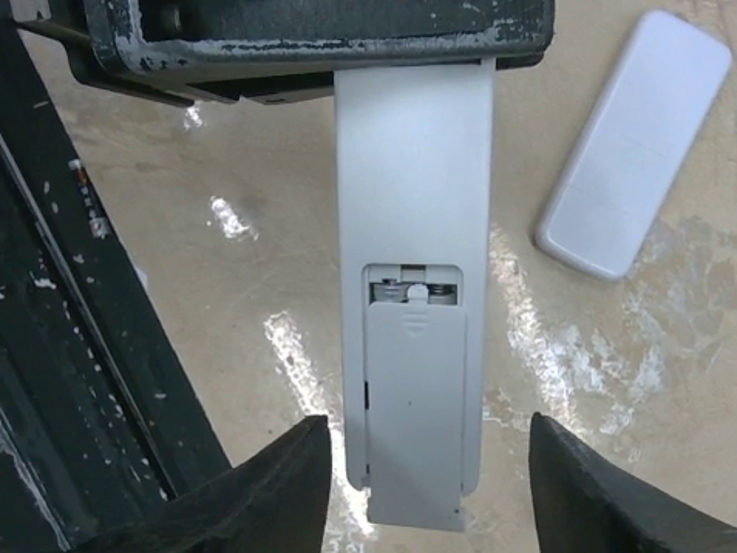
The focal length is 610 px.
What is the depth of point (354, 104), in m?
0.132
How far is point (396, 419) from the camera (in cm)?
15.3
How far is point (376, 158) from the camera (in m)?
0.135
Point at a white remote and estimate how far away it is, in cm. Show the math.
Location: (671, 73)
Endpoints: (573, 266), (693, 27)
Span in pixels = √((693 - 573)² + (266 - 27)²) = 267 px
True span ≈ 13.4 cm
Distance from the camera = focal length × true span / span in pixels = 610 × 13.4 / 267 = 30.6 cm
